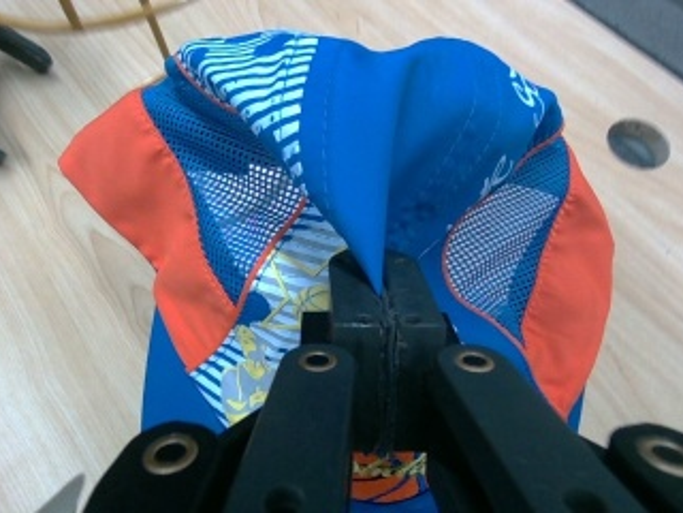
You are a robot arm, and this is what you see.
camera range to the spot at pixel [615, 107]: 39 centimetres
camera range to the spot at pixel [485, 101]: 11 centimetres
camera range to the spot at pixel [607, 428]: 29 centimetres
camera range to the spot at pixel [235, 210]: 14 centimetres
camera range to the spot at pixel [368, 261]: 10 centimetres
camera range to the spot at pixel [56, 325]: 30 centimetres
